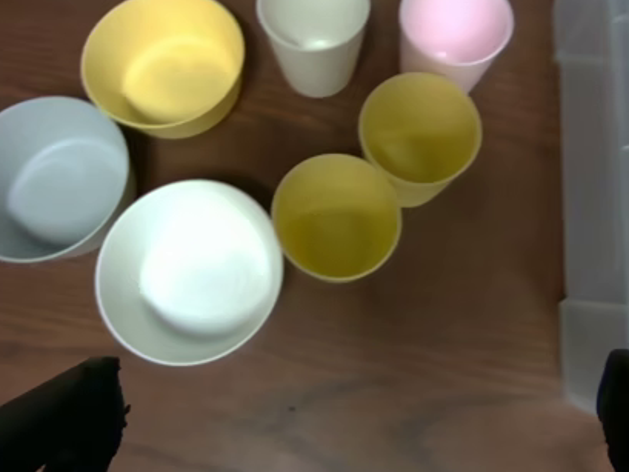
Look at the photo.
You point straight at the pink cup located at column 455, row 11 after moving 3.0 inches right and 1.5 inches up.
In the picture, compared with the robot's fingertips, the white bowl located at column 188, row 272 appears higher.
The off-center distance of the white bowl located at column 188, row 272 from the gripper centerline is 4.7 inches left.
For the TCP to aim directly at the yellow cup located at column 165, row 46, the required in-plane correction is 6.2 inches left and 0.2 inches up.
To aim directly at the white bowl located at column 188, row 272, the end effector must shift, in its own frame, down.
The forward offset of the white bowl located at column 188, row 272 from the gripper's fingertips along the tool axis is 9.2 inches.
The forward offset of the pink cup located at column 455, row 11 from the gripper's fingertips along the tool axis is 12.7 inches.
